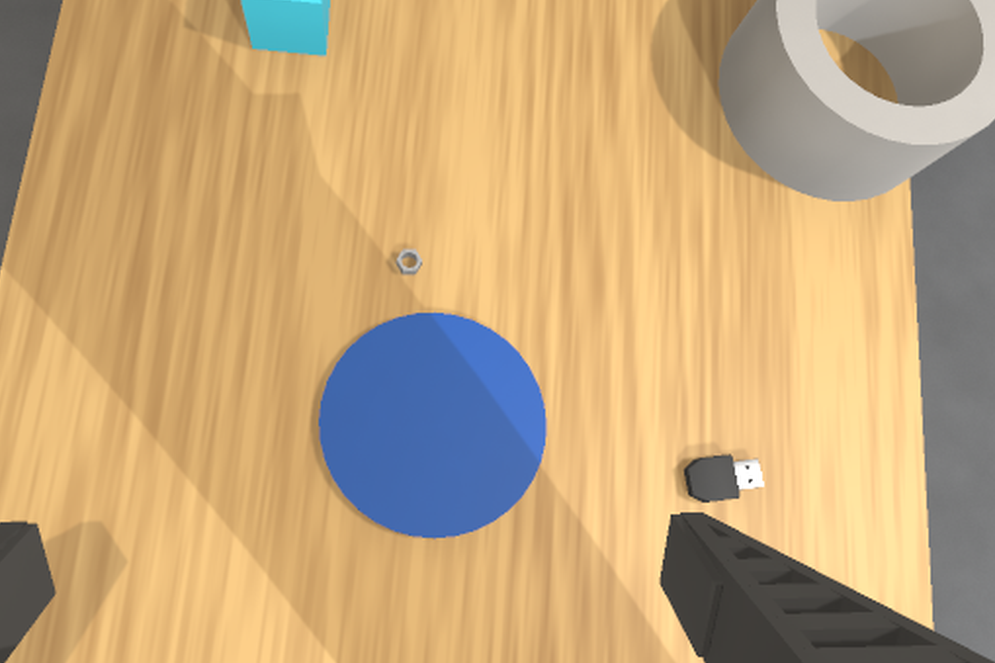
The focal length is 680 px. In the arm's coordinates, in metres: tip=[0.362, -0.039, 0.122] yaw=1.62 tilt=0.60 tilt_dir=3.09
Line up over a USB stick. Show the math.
USB stick: pixel (720, 478)
Going straight down, the gripper lands at: (366, 543)
Error right in the picture ≈ 0.147 m
Error up in the picture ≈ 0.024 m
Picture right, in the arm's axes = (cos(yaw), sin(yaw)) = (cos(1.62), sin(1.62)) = (-0.049, 0.999)
Picture up, in the arm's axes = (-sin(yaw), cos(yaw)) = (-0.999, -0.049)
Move = error right * picture right + error up * picture up = 0.147 * (-0.049, 0.999) + 0.024 * (-0.999, -0.049) = (-0.031, 0.146) m
New position = tip + move = (0.362, -0.039) + (-0.031, 0.146) = (0.331, 0.107) m
Distance to move = sqrt((-0.031)^2 + 0.146^2) = 0.149 m
Lined up already (within 0.02 m)? 0.149 >= 0.02, so no
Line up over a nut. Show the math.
Nut: pixel (409, 255)
Going straight down, the gripper lands at: (366, 543)
Error right in the picture ≈ 0.018 m
Error up in the picture ≈ 0.121 m
Picture right, in the arm's axes = (cos(yaw), sin(yaw)) = (cos(1.62), sin(1.62)) = (-0.049, 0.999)
Picture up, in the arm's axes = (-sin(yaw), cos(yaw)) = (-0.999, -0.049)
Move = error right * picture right + error up * picture up = 0.018 * (-0.049, 0.999) + 0.121 * (-0.999, -0.049) = (-0.122, 0.012) m
New position = tip + move = (0.362, -0.039) + (-0.122, 0.012) = (0.240, -0.027) m
Distance to move = sqrt((-0.122)^2 + 0.012^2) = 0.123 m
Lined up already (within 0.02 m)? 0.123 >= 0.02, so no
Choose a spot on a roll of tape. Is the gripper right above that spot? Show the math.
Roll of tape: pixel (904, 26)
Going straight down, the gripper lands at: (366, 543)
Error right in the picture ≈ 0.253 m
Error up in the picture ≈ 0.236 m
Picture right, in the arm's axes = (cos(yaw), sin(yaw)) = (cos(1.62), sin(1.62)) = (-0.049, 0.999)
Picture up, in the arm's axes = (-sin(yaw), cos(yaw)) = (-0.999, -0.049)
Move = error right * picture right + error up * picture up = 0.253 * (-0.049, 0.999) + 0.236 * (-0.999, -0.049) = (-0.248, 0.241) m
New position = tip + move = (0.362, -0.039) + (-0.248, 0.241) = (0.114, 0.202) m
Distance to move = sqrt((-0.248)^2 + 0.241^2) = 0.346 m
Lined up (within 0.02 m)? 0.346 >= 0.02, so no
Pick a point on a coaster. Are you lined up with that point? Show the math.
Coaster: pixel (432, 425)
Going straight down, the gripper lands at: (366, 543)
Error right in the picture ≈ 0.027 m
Error up in the picture ≈ 0.047 m
Picture right, in the arm's axes = (cos(yaw), sin(yaw)) = (cos(1.62), sin(1.62)) = (-0.049, 0.999)
Picture up, in the arm's axes = (-sin(yaw), cos(yaw)) = (-0.999, -0.049)
Move = error right * picture right + error up * picture up = 0.027 * (-0.049, 0.999) + 0.047 * (-0.999, -0.049) = (-0.048, 0.025) m
New position = tip + move = (0.362, -0.039) + (-0.048, 0.025) = (0.314, -0.014) m
Distance to move = sqrt((-0.048)^2 + 0.025^2) = 0.054 m
Lined up (within 0.02 m)? 0.054 >= 0.02, so no
